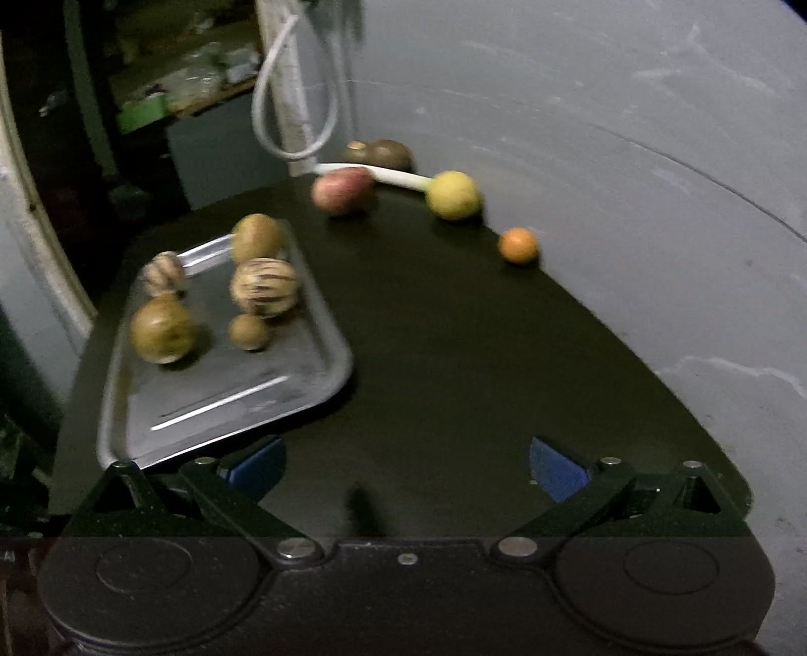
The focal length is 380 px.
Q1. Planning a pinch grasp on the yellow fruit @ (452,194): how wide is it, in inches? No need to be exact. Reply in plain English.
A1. A gripper closing on the yellow fruit @ (452,194) needs an opening of about 2 in.

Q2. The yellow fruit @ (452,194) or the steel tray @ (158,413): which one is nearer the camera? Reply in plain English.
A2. The yellow fruit @ (452,194) and the steel tray @ (158,413) differ in depth, and the closer of them is the steel tray.

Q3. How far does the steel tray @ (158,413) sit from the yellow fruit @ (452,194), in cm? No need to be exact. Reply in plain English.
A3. A string stretched from the yellow fruit @ (452,194) to the steel tray @ (158,413) would measure 34 cm.

